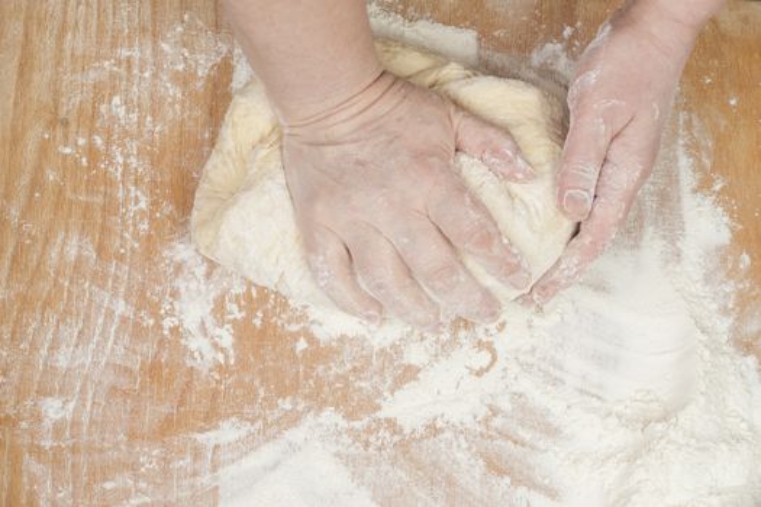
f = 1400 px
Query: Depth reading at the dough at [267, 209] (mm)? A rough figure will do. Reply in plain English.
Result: Its depth is about 977 mm.
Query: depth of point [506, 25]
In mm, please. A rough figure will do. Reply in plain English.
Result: I'd say 1082 mm.
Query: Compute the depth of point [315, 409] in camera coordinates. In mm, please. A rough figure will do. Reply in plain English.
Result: The camera is 998 mm from point [315, 409].
